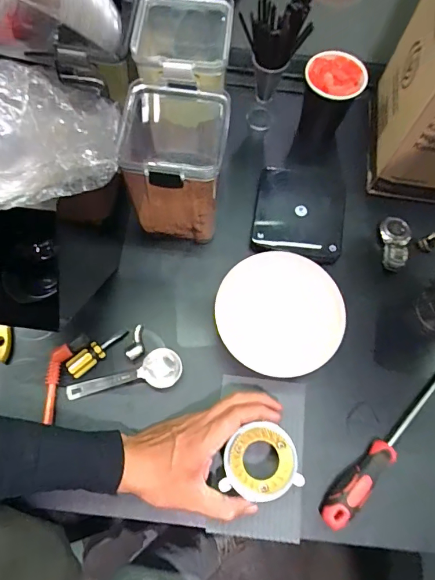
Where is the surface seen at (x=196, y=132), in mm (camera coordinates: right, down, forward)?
(-28, -210, 538)

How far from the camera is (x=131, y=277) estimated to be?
0.516m

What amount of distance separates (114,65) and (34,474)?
431 mm

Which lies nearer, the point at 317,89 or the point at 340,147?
the point at 317,89

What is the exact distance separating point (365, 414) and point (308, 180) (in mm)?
320

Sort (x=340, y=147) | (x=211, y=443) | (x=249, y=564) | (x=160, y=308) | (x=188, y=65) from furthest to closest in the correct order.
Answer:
(x=249, y=564), (x=340, y=147), (x=160, y=308), (x=188, y=65), (x=211, y=443)

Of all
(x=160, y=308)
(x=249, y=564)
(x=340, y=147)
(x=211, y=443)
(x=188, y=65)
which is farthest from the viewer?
(x=249, y=564)

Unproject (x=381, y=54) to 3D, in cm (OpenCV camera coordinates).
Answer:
(25.6, -36.9, 63.0)

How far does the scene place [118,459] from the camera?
1.295 feet

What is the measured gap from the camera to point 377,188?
0.557 m

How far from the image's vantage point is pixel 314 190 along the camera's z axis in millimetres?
558

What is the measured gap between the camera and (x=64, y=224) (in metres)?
0.531

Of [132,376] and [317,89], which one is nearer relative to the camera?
[132,376]

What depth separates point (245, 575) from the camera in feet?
3.905

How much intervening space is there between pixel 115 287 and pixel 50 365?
0.119 metres

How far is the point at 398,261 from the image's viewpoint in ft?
1.679

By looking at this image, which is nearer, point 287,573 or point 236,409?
point 236,409

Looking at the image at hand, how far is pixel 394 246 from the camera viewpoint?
20.27 inches

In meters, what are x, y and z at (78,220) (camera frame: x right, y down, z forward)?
(-0.185, -0.092, 0.532)

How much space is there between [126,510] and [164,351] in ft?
0.559

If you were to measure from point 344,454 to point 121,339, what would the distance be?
290mm

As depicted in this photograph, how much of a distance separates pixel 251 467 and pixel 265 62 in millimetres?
486

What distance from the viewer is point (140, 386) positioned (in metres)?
0.475
